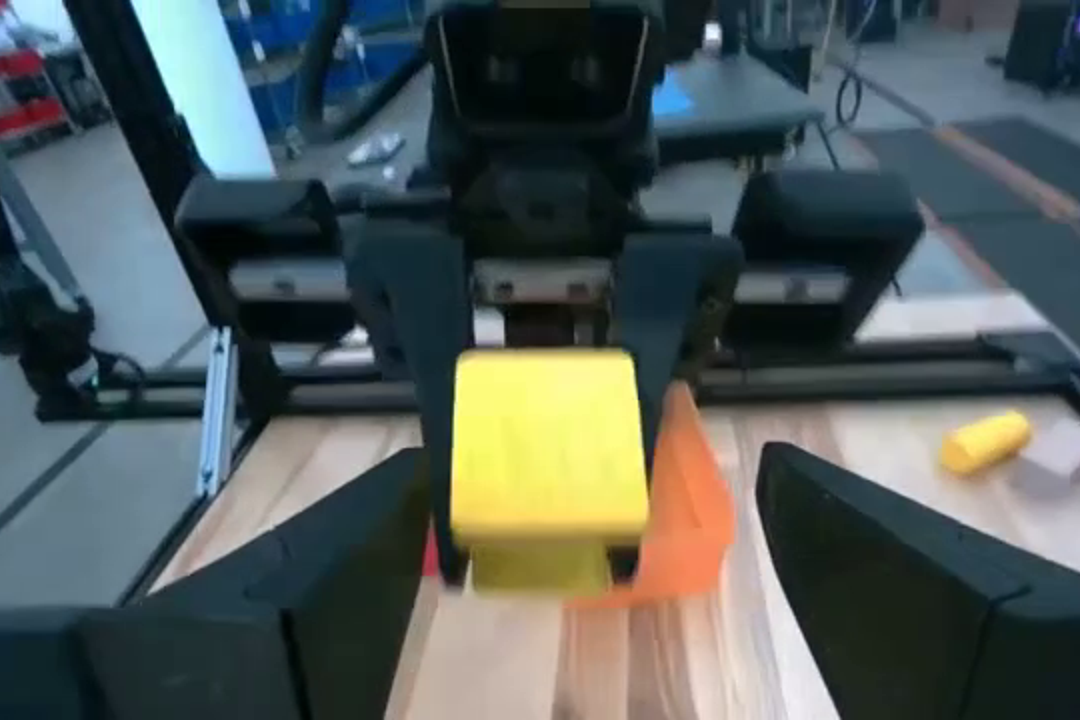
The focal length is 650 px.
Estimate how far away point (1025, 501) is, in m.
0.456
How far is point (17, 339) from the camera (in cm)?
61.2
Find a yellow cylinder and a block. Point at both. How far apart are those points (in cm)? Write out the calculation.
Yellow cylinder: pixel (981, 443), depth ~ 47.6 cm
Block: pixel (1061, 453), depth ~ 46.8 cm
Gap in the image plane ~ 5.5 cm
Depth gap = 47.6 - 46.8 = 0.8 cm
Total distance = sqrt(gap in the image plane**2 + depth gap**2) = sqrt(5.5**2 + 0.8**2) = 5.6 cm
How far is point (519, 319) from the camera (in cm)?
18.5
